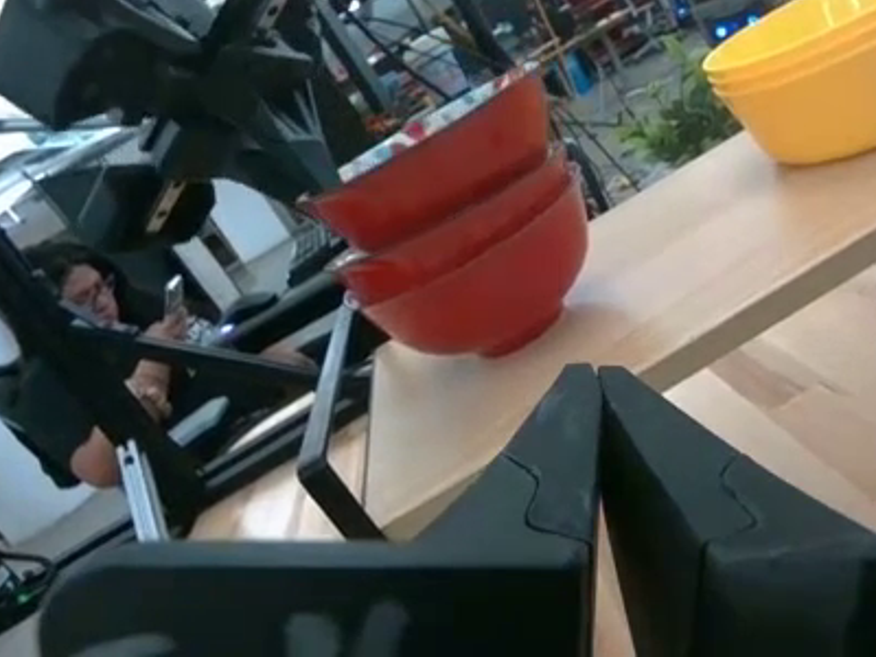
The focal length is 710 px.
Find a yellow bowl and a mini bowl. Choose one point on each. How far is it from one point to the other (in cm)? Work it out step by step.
Yellow bowl: pixel (822, 117), depth: about 30.0 cm
Mini bowl: pixel (482, 309), depth: about 28.3 cm
Gap in the image plane: about 16.3 cm
Depth gap = 30.0 - 28.3 = 1.7 cm
Distance = sqrt(gap in the image plane^2 + depth gap^2) = sqrt(16.3^2 + 1.7^2) = 16.4 cm
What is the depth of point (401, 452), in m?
0.287
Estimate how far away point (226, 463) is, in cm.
78.9
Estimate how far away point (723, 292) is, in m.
0.267
